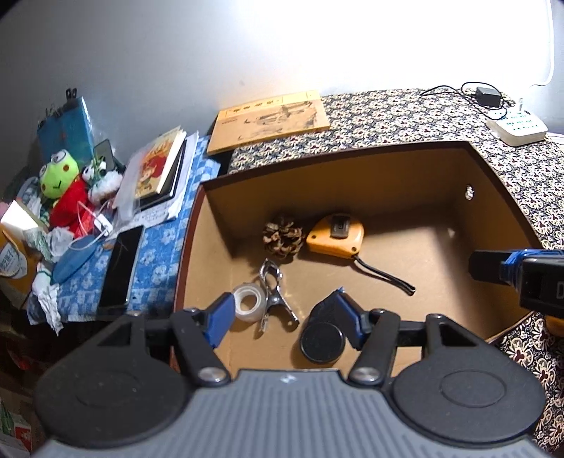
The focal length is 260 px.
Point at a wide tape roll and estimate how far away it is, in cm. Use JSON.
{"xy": [245, 290], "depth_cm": 28.7}
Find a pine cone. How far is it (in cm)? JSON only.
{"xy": [282, 239], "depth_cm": 30.3}
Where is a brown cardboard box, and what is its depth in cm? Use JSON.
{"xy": [406, 191], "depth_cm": 29.6}
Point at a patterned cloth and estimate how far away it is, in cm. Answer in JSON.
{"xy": [153, 286], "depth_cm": 35.1}
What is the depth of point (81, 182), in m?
0.462
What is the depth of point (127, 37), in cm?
39.2
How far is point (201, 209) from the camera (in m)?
0.263
